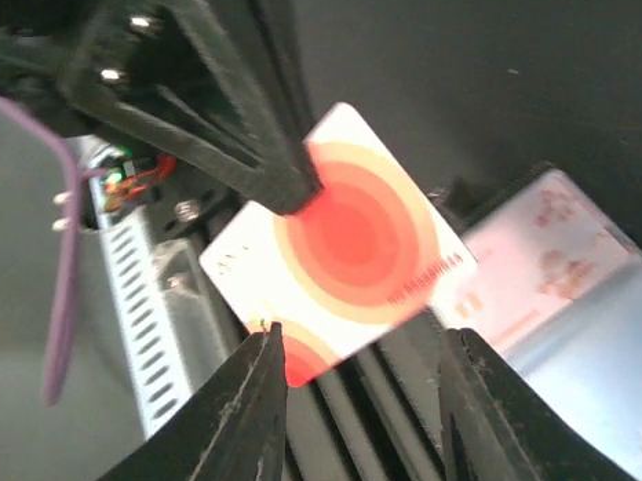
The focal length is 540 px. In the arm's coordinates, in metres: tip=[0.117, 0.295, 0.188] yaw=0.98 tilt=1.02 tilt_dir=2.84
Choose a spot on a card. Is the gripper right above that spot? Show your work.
Card: at (345, 269)
Going straight down, the gripper lands at: (532, 422)
Gap right in the image ≈ -0.024 m
Gap up in the image ≈ 0.032 m
Image right, in the arm's axes = (cos(yaw), sin(yaw)) = (cos(0.98), sin(0.98)) = (0.557, 0.830)
Image up, in the arm's axes = (-sin(yaw), cos(yaw)) = (-0.830, 0.557)
Move = gap right × image right + gap up × image up = -0.024 × (0.557, 0.830) + 0.032 × (-0.830, 0.557) = (-0.040, -0.002) m
Goal = tip + move = (0.117, 0.295) + (-0.040, -0.002) = (0.077, 0.293) m
Length of the move = √((-0.040)² + (-0.002)²) = 0.040 m
Lined up (within 0.02 m)? 0.040 ≥ 0.02, so no
